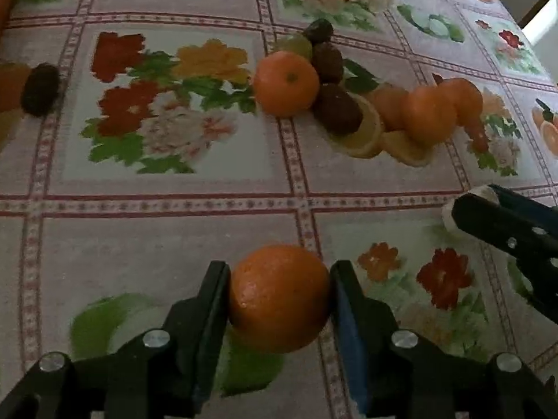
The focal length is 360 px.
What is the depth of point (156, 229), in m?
0.139
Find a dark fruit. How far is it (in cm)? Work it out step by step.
Pixel: (336, 110)
Endpoints: (322, 125), (350, 96)
Size in the image = √((350 − 322)² + (125 − 96)²) = 40 px
Real size ≈ 2.2 cm
Distance from the camera = focal length × real size ÷ size in the image = 360 × 2.2 ÷ 40 = 19.8 cm
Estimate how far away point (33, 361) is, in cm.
9.7
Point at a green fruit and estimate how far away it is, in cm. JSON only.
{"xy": [305, 45], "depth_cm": 19.4}
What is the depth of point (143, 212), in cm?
14.0
